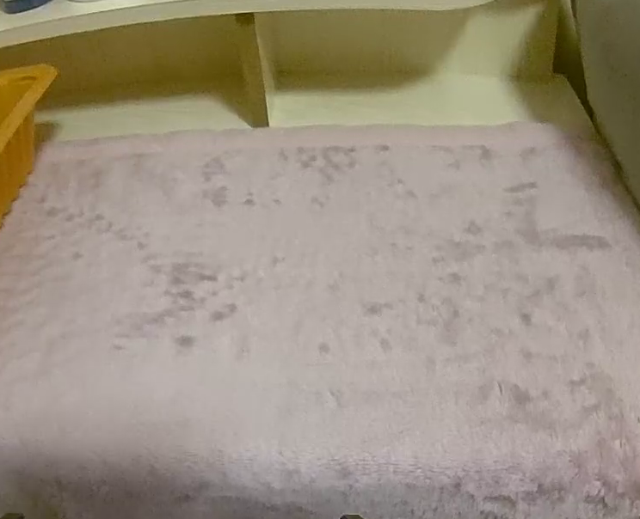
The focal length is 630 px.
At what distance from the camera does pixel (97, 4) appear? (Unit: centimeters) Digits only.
38.7

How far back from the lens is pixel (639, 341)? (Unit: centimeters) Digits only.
28.2

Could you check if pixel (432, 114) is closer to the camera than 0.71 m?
Yes.

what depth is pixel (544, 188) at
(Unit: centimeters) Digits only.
36.7

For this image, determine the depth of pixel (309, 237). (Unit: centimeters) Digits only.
33.9

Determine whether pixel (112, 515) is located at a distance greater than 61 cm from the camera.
No.

